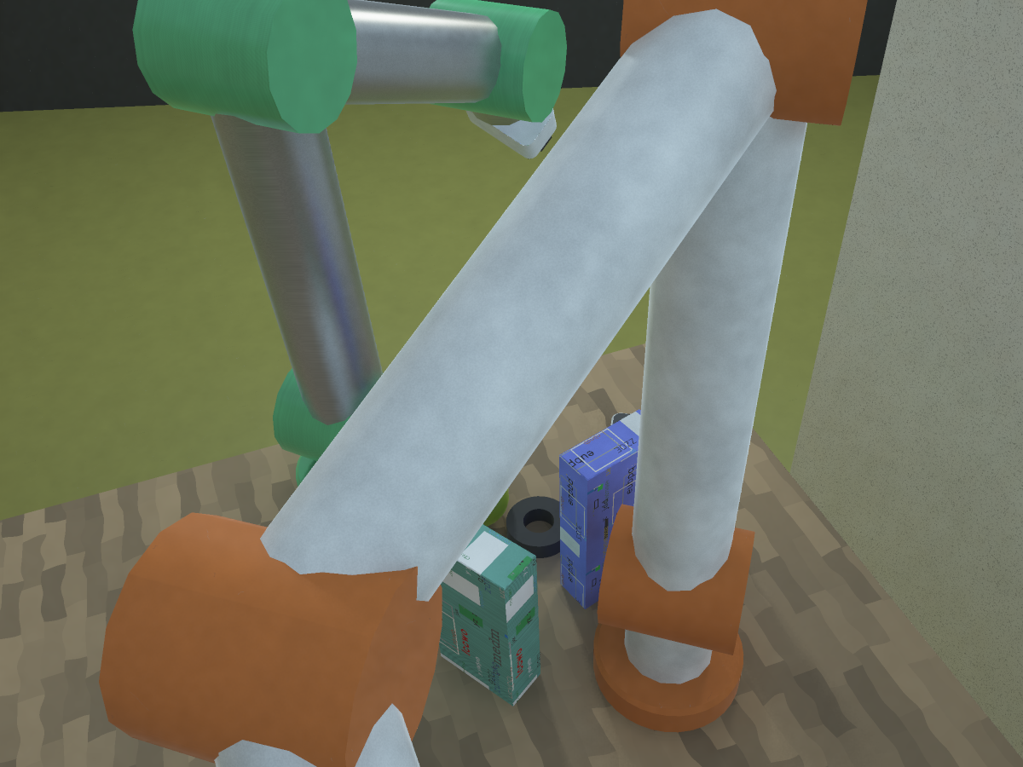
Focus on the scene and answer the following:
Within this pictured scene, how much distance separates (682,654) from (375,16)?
0.576 meters

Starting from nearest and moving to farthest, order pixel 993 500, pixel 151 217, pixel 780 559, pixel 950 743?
1. pixel 950 743
2. pixel 780 559
3. pixel 993 500
4. pixel 151 217

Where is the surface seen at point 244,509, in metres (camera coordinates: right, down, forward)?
(-0.291, 0.137, 1.026)

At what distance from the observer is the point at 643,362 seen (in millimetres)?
1181

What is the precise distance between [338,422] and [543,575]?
0.254m

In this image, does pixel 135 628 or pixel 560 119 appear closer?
pixel 135 628

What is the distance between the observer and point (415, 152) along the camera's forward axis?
3350 mm

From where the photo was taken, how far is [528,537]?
957 millimetres

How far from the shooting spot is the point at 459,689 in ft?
2.799

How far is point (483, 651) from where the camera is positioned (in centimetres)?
81.2

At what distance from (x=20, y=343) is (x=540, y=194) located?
258.6 cm

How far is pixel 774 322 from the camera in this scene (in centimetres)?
254.5

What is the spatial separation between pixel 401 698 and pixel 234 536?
0.326 feet

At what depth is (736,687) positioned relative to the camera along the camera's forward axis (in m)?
0.817

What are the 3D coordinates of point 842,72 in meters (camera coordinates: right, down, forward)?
(0.152, -0.143, 0.434)

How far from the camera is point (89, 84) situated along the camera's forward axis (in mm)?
3669

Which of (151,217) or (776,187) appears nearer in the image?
(776,187)
